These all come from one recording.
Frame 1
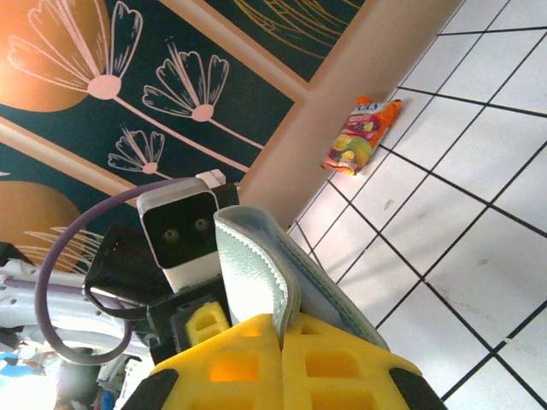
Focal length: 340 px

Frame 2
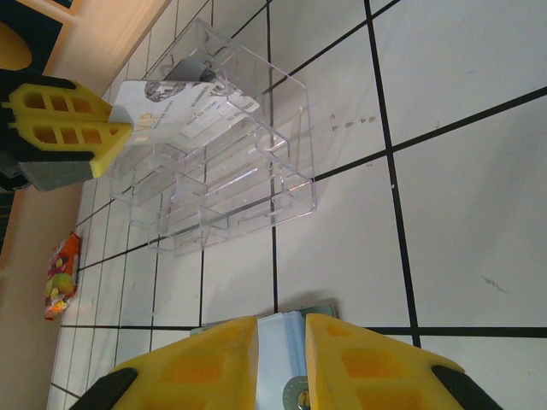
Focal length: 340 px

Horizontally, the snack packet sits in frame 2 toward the left.
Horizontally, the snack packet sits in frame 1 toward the right.
